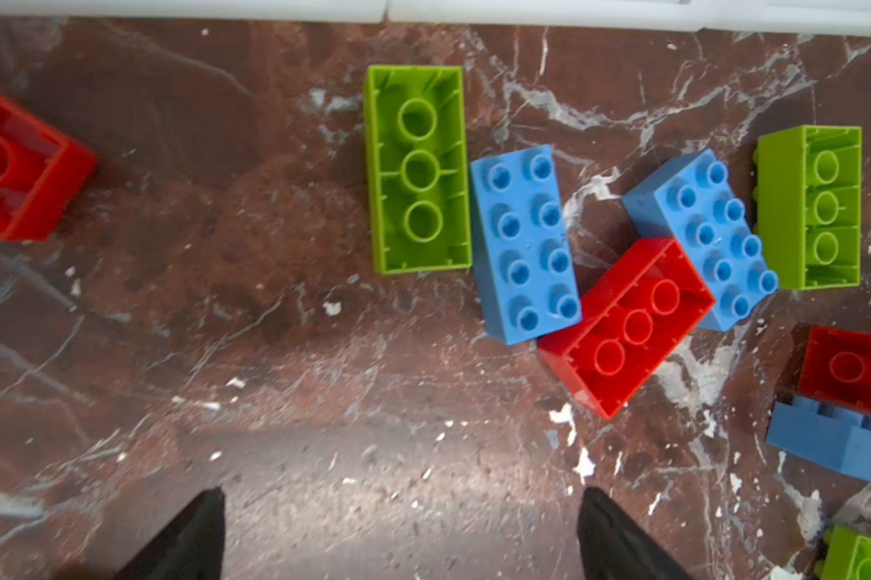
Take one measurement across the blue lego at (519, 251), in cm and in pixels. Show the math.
True span ~ 6.3 cm
Opposite edges: (501, 154), (536, 336)
Apparent span = sqrt((536 - 501)**2 + (336 - 154)**2) = 185 px
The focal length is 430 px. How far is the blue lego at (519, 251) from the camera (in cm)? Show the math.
Distance = focal length * true span / apparent span = 430 * 6.3 / 185 = 14.6 cm
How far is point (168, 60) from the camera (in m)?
0.149
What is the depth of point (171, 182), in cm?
15.0
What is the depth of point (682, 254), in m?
0.169
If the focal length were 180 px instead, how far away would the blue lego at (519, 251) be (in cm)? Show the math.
Distance = focal length * true span / apparent span = 180 * 6.3 / 185 = 6.1 cm
